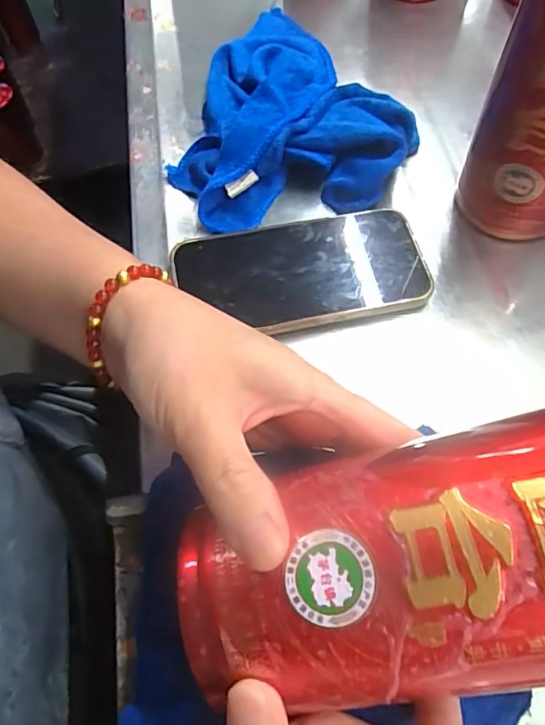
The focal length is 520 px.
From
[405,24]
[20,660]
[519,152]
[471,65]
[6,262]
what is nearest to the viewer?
[20,660]

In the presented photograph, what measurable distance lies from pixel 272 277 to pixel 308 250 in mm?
32

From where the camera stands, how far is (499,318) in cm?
32.9

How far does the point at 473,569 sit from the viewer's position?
5.85 inches

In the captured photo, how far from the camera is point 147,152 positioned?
1.285 feet

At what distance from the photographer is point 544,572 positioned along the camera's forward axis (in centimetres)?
14.3

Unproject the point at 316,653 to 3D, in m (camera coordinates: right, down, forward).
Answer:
(0.013, 0.087, 0.159)

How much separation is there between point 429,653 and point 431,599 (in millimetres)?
16

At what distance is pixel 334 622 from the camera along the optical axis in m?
0.157

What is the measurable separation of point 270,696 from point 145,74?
1.471 ft

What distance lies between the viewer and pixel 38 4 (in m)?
1.574

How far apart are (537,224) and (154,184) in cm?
26.3

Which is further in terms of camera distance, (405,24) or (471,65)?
(405,24)

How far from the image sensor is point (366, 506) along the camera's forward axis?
0.550 feet

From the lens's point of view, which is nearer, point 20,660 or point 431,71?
point 20,660

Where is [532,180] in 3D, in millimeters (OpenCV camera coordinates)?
(152, -106, 302)

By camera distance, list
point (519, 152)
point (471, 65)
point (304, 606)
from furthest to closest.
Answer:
point (471, 65) > point (519, 152) > point (304, 606)

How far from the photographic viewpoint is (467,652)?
0.149 meters

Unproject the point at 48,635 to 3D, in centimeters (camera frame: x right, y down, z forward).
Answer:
(-9.6, 11.6, 22.8)

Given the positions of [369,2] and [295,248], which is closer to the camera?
[295,248]

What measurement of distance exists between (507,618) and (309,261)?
0.238 metres

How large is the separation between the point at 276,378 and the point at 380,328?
158 mm

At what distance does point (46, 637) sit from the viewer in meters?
0.225
